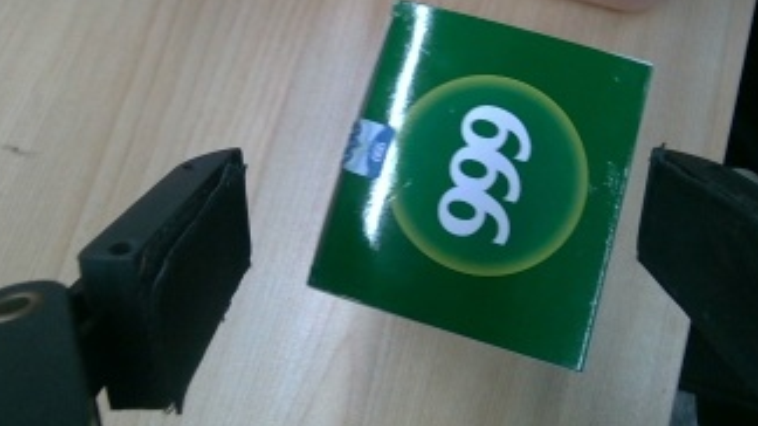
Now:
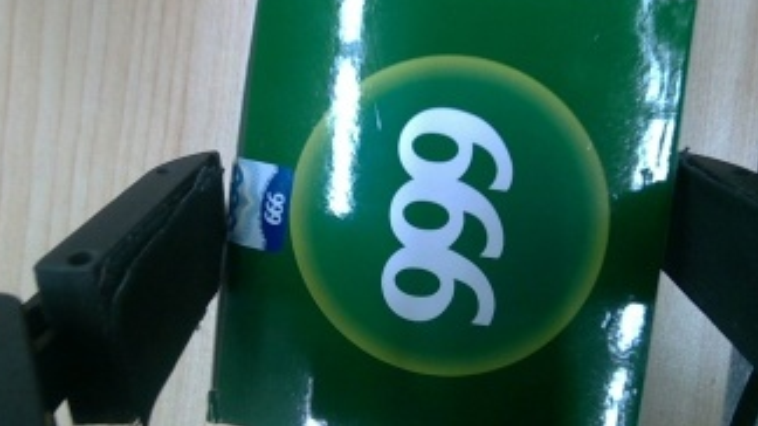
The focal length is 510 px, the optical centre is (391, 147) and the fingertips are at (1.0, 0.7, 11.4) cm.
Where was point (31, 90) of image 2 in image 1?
[171, 81]
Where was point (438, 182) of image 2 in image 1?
[484, 150]
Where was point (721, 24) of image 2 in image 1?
[689, 112]
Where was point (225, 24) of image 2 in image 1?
[325, 57]
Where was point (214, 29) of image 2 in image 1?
[316, 59]
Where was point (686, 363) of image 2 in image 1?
[642, 373]
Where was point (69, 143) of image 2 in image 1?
[189, 125]
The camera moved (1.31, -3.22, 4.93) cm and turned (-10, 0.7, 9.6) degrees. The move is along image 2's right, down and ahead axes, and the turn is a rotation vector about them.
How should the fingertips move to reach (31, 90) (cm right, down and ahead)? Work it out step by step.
In image 1: (171, 81)
Lens distortion: small
Without the rotation = (171, 81) rotated by (10, -0.7, -9.6) degrees = (140, 28)
Disparity in x = 140 - 31 = 109 px
Pixels from centre = 140 - 391 = -251 px
Depth = (focal length × move right - pixels from centre × move ahead) / disparity = (510 × 1.31 - (-251) × 4.93) / 109 = (668.1 - (-1237.43)) / 109 = 1905.53 / 109 = 17.5 cm
Right of the camera ≈ -12.5 cm
Down from the camera ≈ -2.0 cm
Offset = (right, down, depth) - fingertips = (-12.5, -2.0, 17.5) - (1.0, 0.7, 11.4) = (-13.5, -2.7, 6.1) cm
If I closed now, would that point be between the fingertips? no
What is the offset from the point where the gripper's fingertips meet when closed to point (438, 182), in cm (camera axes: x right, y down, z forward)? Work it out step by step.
In image 1: (484, 150)
Lens distortion: small
Without the rotation = (484, 150) rotated by (10, -0.7, -9.6) degrees = (471, 45)
Disparity in y = 45 - 182 = -137 px
Pixels from centre = 45 - 147 = -102 px
Depth = (focal length × move down - pixels from centre × move ahead) / disparity = (510 × (-3.22) - (-102) × 4.93) / (-137) = (-1642.2 - (-502.86)) / (-137) = -1139.34 / (-137) = 8.3 cm
Right of the camera = (x - centre x) × depth / focal length = (438 - 391) × 8.3 / 510 = 0.8 cm
Down from the camera = (y - centre y) × depth / focal length = (182 - 147) × 8.3 / 510 = 0.6 cm
Offset = (right, down, depth) - fingertips = (0.8, 0.6, 8.3) - (1.0, 0.7, 11.4) = (-0.2, -0.1, -3.1) cm
If I closed now, would that point be between the fingertips? maybe
